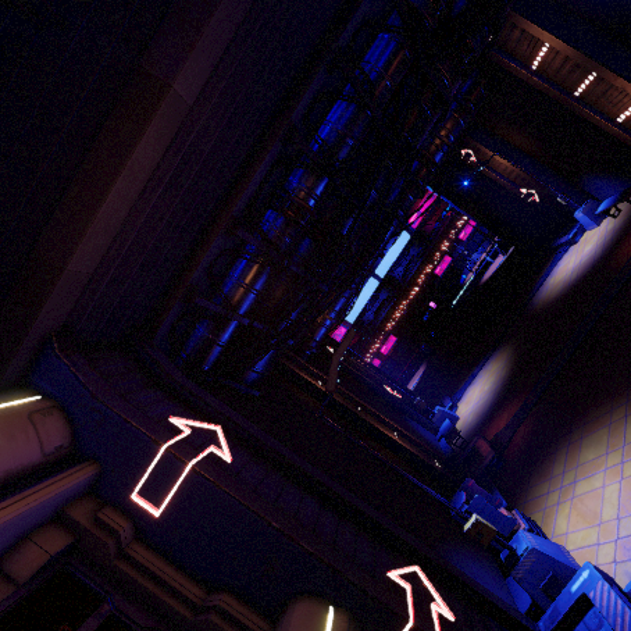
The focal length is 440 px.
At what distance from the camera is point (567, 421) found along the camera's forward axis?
11658mm

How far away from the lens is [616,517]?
7.93 m

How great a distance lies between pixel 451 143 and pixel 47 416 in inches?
683

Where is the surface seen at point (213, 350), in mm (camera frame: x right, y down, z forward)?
(-2177, 793, 9582)

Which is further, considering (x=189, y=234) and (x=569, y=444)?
(x=569, y=444)

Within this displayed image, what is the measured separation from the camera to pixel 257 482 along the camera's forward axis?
6766mm

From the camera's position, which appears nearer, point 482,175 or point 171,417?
point 171,417

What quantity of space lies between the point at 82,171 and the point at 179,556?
4982mm

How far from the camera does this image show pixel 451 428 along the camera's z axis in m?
18.2

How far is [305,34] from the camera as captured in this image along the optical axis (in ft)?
24.3

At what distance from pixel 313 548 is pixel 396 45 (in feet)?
29.8

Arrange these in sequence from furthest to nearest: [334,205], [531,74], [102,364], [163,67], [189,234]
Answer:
1. [531,74]
2. [334,205]
3. [189,234]
4. [102,364]
5. [163,67]

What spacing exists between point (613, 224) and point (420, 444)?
40.2ft

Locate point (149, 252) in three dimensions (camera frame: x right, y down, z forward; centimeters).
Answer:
(-256, -95, 708)

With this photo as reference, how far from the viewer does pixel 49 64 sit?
19.1 ft

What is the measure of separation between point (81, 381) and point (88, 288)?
1.28 meters

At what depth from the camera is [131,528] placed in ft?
18.5

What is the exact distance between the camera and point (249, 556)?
5.59 meters

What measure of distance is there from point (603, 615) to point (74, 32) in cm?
1082

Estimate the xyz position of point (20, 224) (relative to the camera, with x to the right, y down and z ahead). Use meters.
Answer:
(-3.69, -1.11, 5.80)

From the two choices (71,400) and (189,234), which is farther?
(189,234)

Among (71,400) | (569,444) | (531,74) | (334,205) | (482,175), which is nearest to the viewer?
(71,400)

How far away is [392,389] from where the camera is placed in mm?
24878
